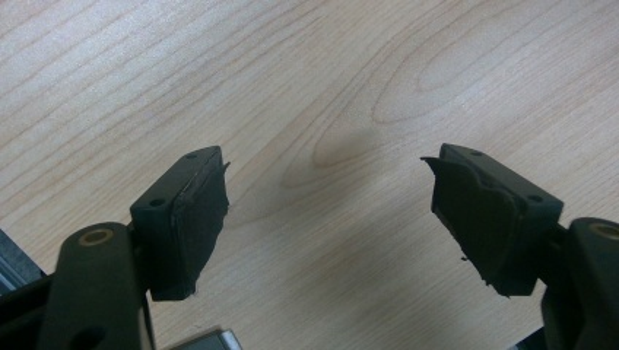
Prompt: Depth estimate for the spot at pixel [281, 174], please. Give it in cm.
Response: 13.1 centimetres.

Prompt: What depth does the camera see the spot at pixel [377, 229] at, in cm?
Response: 13.9 centimetres.

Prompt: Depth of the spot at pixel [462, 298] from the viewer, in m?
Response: 0.150 metres.

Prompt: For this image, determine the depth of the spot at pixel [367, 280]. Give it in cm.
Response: 14.4 centimetres.

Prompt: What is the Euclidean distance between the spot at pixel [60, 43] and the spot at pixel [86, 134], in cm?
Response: 3.4 centimetres.

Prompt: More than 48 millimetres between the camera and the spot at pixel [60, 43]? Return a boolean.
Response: True

